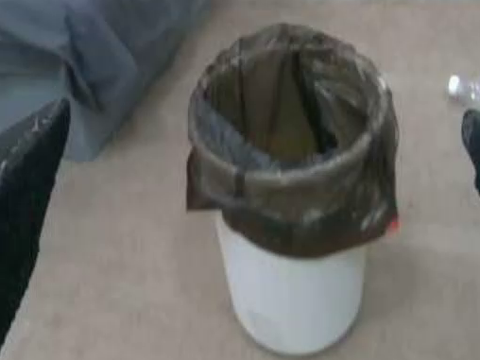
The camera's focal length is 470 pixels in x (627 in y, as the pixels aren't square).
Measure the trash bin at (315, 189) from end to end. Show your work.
Real size ≈ 24.4 cm
Endpoints: (187, 187), (395, 191)
Apparent size = √((395 - 187)² + (191 - 187)²) = 208 px
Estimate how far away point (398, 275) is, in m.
0.69
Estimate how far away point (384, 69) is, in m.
1.10
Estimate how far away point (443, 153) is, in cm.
86.1
